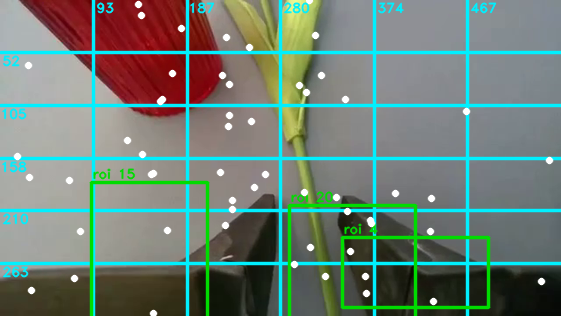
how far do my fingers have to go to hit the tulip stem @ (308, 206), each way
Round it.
left: 0 centimeters, up: 1 centimeter, back: 1 centimeter
